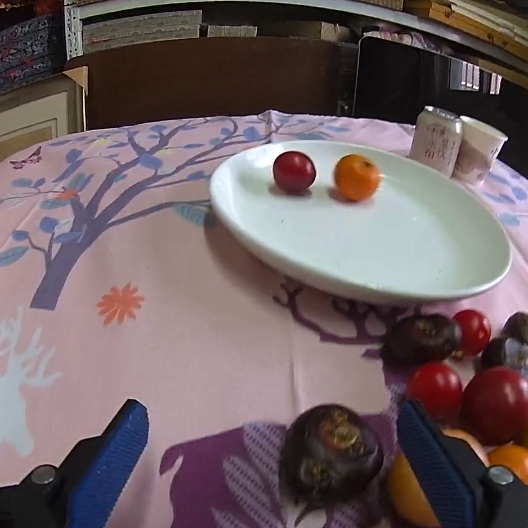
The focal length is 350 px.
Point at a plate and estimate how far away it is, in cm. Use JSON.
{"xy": [390, 257], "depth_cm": 25.2}
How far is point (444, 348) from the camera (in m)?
0.17
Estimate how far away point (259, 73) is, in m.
0.92
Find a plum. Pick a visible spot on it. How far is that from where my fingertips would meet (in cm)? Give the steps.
Where the fingertips would meet: at (271, 402), depth ≈ 13.1 cm
Plum: at (294, 171), depth ≈ 28.7 cm
Ahead = object depth − fingertip depth = 28.7 − 13.1 = 15.6 cm
Right of the fingertips ≈ 2.0 cm
Down from the fingertips ≈ -15.9 cm
Total distance = √(ahead² + right² + down²) = √(15.6² + 2.0² + (-15.9)²) = 22.4 cm
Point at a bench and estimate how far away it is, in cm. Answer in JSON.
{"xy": [165, 347], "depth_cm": 18.7}
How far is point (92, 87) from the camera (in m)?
0.83
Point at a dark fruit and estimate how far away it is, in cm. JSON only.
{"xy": [332, 461], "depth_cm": 12.8}
